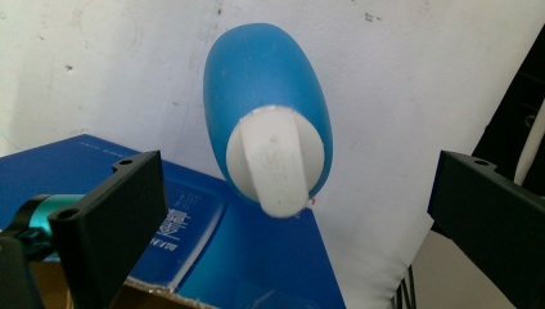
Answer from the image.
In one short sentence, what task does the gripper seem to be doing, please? It seems to be reaching with open jaws to grasp a blue bottle with a white top.
How far apart, point to point, are pixel x=305, y=134 and the white cap at pixel x=275, y=159 in cm? 1.4 cm
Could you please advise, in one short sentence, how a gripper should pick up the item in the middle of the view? Please close the jaws gently around its sides, keeping clear of the part that sticks out on top.
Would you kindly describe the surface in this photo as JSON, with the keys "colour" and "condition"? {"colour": "white", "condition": "flat, with a few small marks"}
I want to know how far the white cap at pixel x=275, y=159 is from the camera. Measure in cm. 8.4 cm
